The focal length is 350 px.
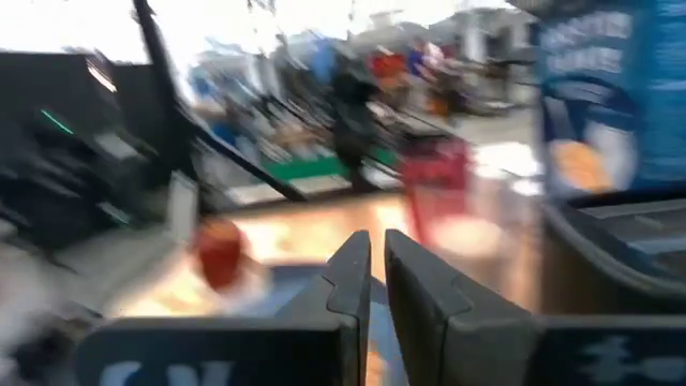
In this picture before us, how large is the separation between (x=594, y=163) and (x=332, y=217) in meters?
0.507

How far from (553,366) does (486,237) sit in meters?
0.302

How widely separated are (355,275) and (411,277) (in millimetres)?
14

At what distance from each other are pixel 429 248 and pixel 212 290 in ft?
0.964

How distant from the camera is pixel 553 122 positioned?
1.366ft

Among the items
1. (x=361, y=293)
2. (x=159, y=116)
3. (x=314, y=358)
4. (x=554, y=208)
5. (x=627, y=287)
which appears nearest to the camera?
(x=314, y=358)

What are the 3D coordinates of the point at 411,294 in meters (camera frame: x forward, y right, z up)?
(0.081, 0.016, -0.024)

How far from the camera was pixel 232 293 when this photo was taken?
1.534 ft

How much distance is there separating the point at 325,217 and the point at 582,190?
1.645 ft

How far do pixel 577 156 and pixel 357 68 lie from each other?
0.393m

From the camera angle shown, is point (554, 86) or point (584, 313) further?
point (554, 86)

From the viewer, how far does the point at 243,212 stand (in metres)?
0.862

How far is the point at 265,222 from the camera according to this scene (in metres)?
0.809

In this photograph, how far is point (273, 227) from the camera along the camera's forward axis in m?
0.767

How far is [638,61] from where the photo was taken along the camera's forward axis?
0.826 ft

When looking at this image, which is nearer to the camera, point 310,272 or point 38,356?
point 38,356

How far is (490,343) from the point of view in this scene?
0.157 feet

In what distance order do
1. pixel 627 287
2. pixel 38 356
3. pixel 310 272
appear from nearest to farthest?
1. pixel 627 287
2. pixel 38 356
3. pixel 310 272

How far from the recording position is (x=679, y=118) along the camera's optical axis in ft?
0.784

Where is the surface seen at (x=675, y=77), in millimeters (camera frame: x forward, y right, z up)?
(232, 225, 76)

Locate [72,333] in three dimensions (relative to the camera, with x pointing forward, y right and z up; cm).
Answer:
(39.3, -30.6, -16.3)

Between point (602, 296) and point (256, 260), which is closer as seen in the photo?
point (602, 296)

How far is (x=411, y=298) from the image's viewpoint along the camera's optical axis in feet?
0.265
